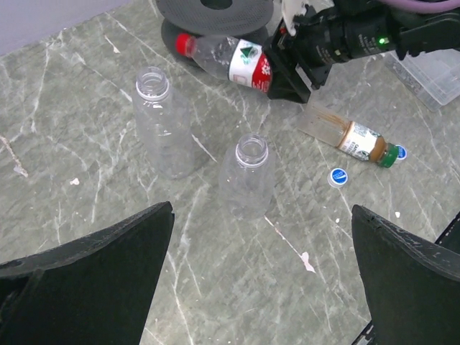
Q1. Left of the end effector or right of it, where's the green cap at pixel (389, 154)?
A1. Right

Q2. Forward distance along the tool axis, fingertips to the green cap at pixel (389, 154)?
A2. 271 millimeters

